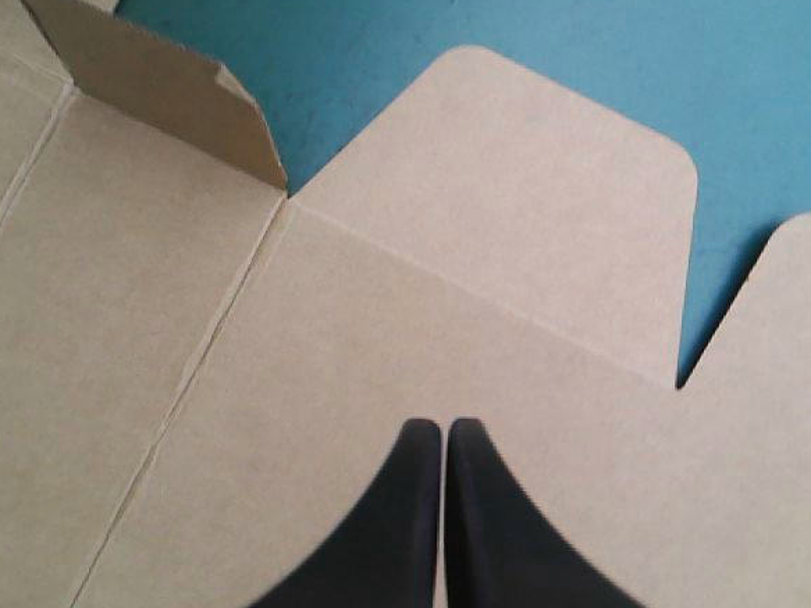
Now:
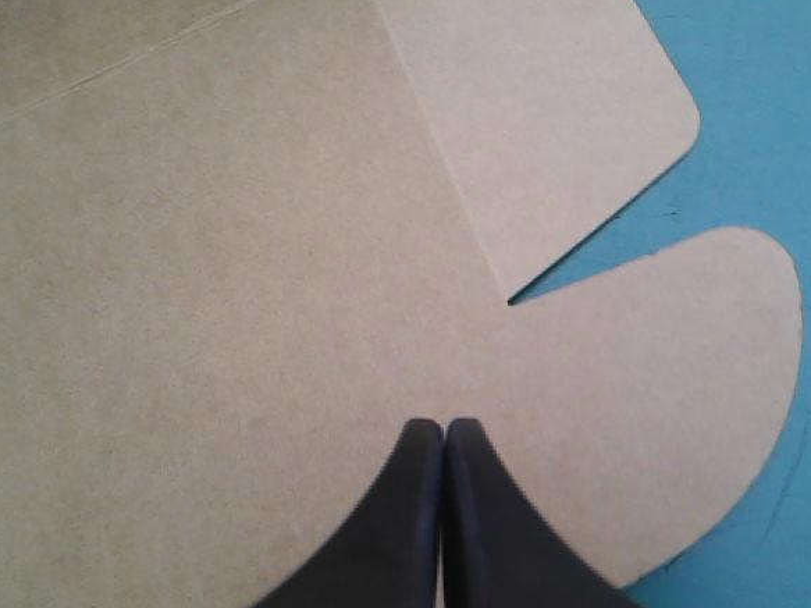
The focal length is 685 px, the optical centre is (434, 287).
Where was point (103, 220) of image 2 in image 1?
out of view
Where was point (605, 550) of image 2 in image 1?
out of view
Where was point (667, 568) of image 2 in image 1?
out of view
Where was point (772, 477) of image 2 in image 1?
out of view
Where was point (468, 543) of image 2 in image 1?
on the gripper
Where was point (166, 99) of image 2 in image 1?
[80, 494]
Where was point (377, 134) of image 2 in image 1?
out of view
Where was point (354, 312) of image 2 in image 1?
out of view
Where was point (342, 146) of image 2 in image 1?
out of view
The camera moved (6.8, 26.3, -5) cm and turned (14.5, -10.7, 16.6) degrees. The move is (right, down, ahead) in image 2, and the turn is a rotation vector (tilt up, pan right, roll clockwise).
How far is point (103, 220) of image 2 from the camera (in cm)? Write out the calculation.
Same point in image 1: out of view, so can't triangulate
Depth by eye ≈ 29.7 cm
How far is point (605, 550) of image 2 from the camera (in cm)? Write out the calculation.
Same point in image 1: out of view, so can't triangulate
Depth by eye ≈ 22.5 cm
